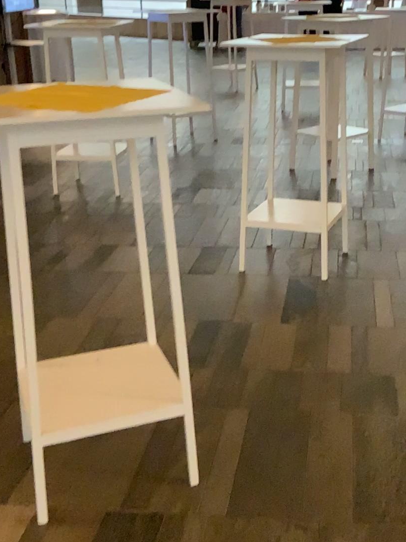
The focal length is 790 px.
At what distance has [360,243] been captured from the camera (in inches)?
180

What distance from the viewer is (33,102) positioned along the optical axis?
2203 millimetres

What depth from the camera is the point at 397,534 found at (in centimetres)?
223

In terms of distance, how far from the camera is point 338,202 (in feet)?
13.2

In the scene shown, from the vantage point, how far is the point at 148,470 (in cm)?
257

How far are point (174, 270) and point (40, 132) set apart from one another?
0.52 m

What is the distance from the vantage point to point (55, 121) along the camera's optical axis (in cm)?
207

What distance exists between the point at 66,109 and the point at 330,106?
197 cm

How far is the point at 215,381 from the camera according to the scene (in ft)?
10.3

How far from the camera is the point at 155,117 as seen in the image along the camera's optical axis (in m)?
2.24

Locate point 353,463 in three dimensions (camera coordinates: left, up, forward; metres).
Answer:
(-0.49, -0.63, 2.56)

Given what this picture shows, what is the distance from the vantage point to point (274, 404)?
9.67ft

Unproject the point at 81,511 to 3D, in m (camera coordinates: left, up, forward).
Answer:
(0.36, -0.72, 2.42)

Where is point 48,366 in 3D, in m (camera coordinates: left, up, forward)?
(0.50, -0.31, 2.64)
